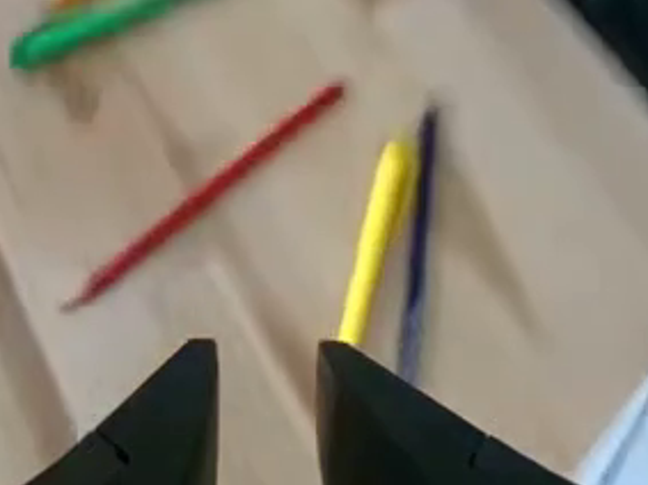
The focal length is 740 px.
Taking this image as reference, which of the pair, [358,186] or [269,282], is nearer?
[269,282]

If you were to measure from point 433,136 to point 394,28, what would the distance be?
0.07 m

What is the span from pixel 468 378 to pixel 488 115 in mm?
137

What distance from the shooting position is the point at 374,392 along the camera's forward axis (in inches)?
3.42

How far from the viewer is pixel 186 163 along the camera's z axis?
35.4cm

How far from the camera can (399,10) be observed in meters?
0.41

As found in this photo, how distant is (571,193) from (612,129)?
4.6cm

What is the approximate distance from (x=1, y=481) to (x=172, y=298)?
0.10 metres

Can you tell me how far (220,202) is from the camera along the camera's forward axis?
1.144 ft

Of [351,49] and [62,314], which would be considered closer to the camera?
[62,314]

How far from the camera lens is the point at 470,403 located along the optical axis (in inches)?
13.01

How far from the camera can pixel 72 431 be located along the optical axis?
0.30m

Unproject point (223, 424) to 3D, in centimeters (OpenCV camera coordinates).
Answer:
(-4.3, 7.7, 31.0)

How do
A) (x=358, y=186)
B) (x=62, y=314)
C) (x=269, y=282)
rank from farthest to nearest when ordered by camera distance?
(x=358, y=186) > (x=269, y=282) > (x=62, y=314)

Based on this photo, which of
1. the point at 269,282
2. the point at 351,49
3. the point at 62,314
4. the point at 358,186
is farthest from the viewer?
the point at 351,49

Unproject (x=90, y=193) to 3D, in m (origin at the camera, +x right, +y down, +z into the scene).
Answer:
(-0.111, -0.023, 0.340)

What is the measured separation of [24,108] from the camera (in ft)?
1.16

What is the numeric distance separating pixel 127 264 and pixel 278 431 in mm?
100

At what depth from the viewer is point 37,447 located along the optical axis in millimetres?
292

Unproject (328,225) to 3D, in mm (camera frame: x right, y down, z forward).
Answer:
(1, -8, 353)

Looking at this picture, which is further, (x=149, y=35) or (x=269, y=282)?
(x=149, y=35)

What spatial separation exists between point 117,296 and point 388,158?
0.14 m

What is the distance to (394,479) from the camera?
72 millimetres
